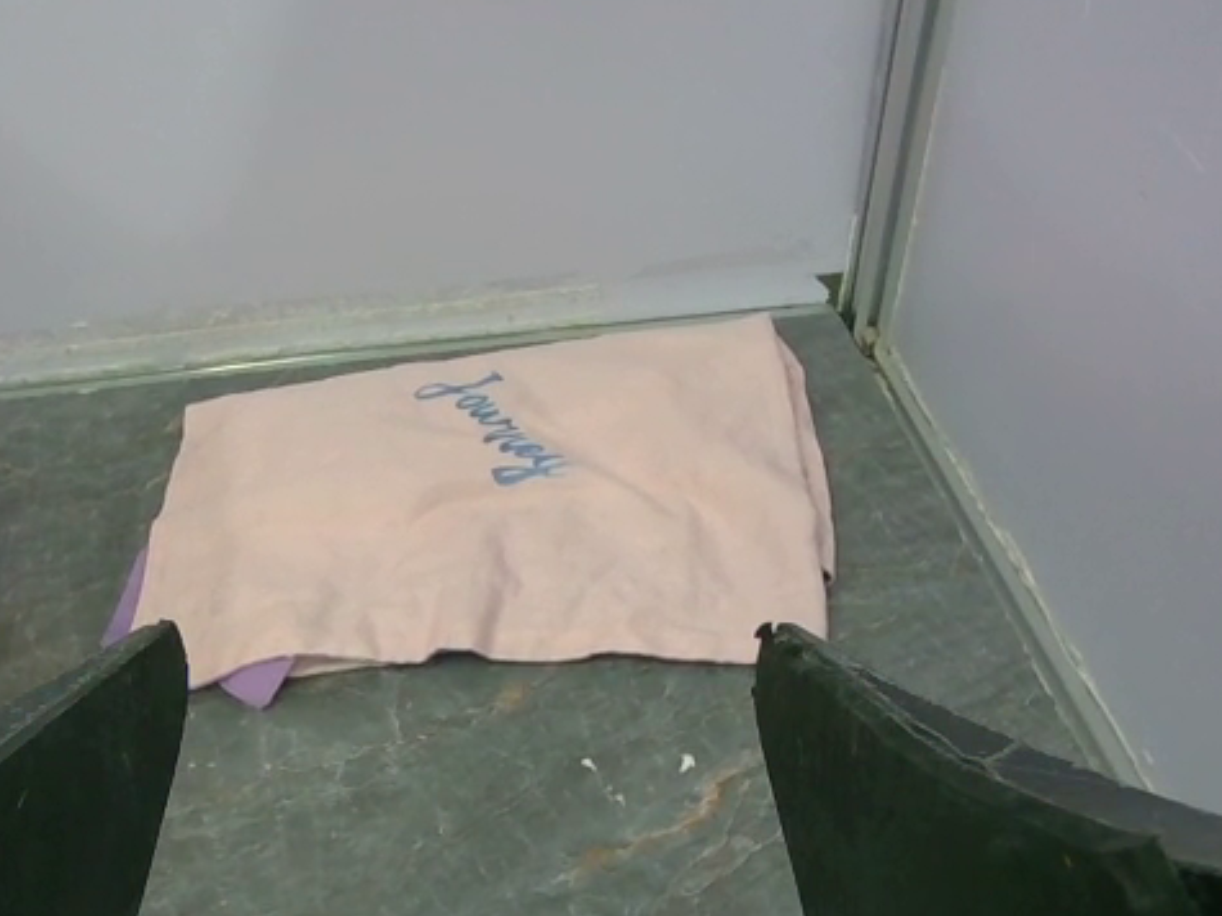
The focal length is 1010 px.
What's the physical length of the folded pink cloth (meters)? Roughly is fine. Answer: 0.42 meters.
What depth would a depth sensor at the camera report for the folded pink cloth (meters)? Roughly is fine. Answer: 0.60 meters.
